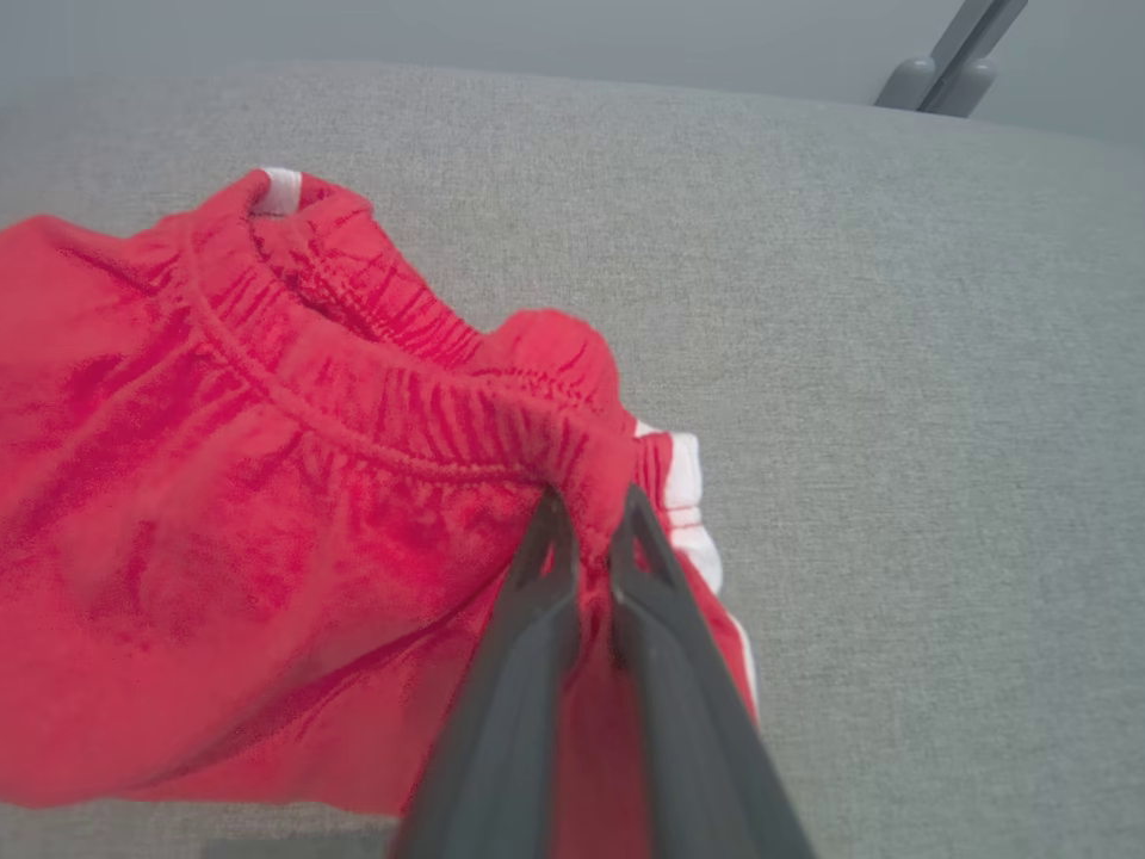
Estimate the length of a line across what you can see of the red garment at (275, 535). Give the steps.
Actual size ≈ 16.2 cm
Endpoints: (251, 799), (308, 177)
Apparent size = √((308 - 251)² + (799 - 177)²) = 625 px
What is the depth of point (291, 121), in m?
0.240
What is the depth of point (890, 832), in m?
0.164
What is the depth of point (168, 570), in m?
0.132
